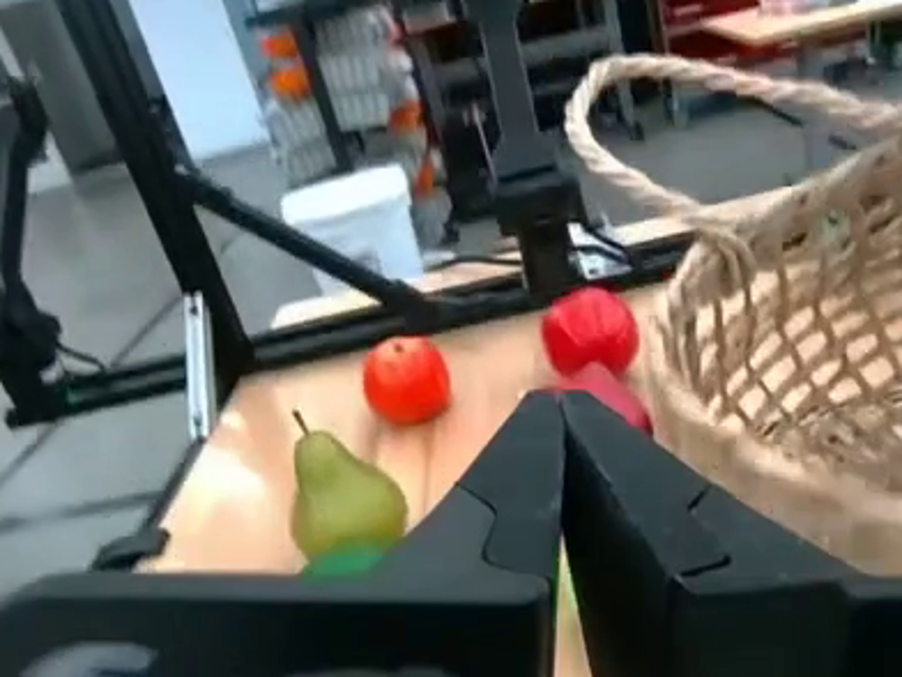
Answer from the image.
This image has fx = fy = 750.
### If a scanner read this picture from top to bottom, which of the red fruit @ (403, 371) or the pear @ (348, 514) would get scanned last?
The pear.

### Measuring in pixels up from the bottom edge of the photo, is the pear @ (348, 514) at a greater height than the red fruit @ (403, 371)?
No.

